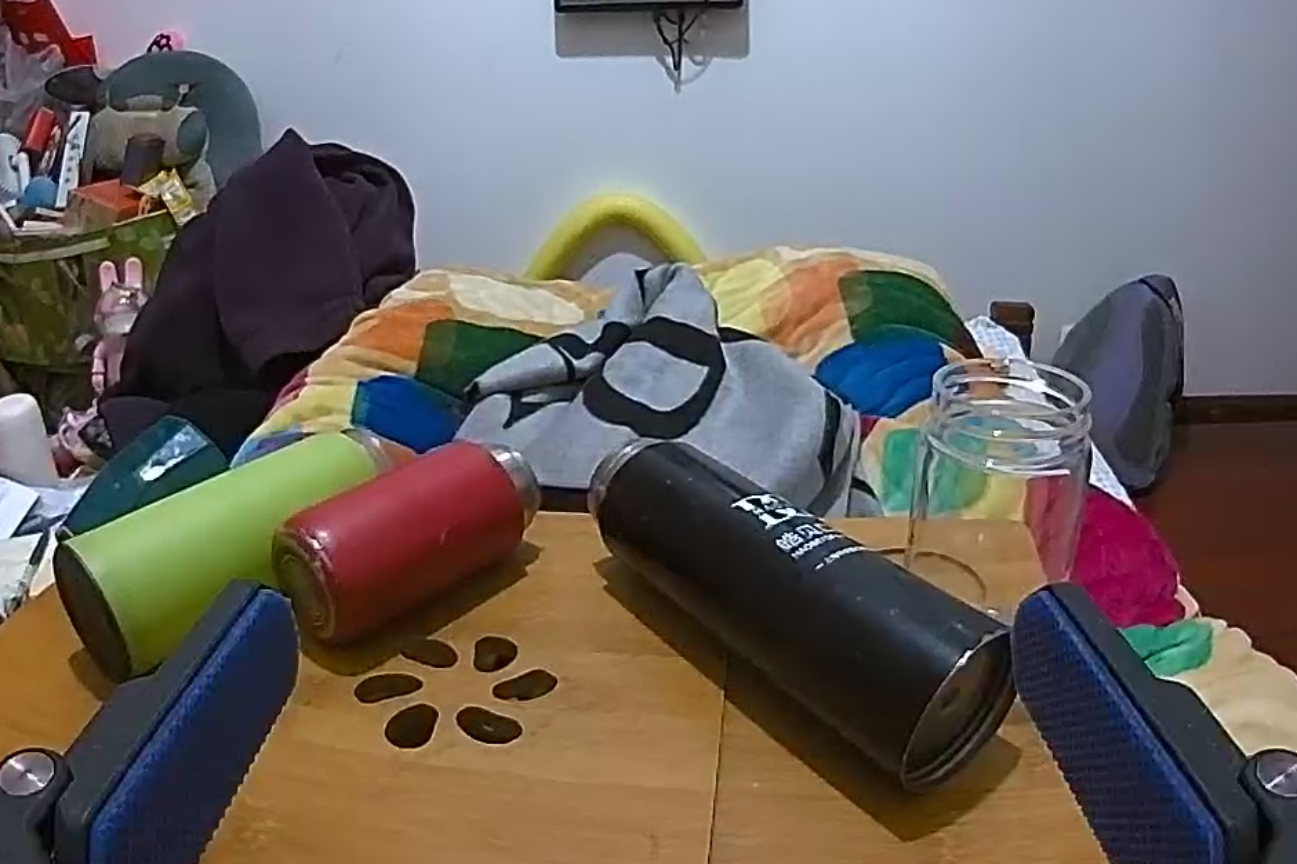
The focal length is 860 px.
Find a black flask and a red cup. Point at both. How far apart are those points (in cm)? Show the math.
Black flask: pixel (806, 598), depth ≈ 28.5 cm
Red cup: pixel (406, 543), depth ≈ 34.7 cm
Difference in the image plane ≈ 15.8 cm
Depth difference = 34.7 - 28.5 = 6.2 cm
Distance = √(difference in the image plane² + depth difference²) = √(15.8² + 6.2²) = 17.0 cm
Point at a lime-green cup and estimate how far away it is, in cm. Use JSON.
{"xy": [199, 550], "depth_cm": 32.6}
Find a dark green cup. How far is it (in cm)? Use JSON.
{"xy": [151, 465], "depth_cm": 37.6}
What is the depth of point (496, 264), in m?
2.014
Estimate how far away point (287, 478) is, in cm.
38.0
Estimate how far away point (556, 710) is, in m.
0.307
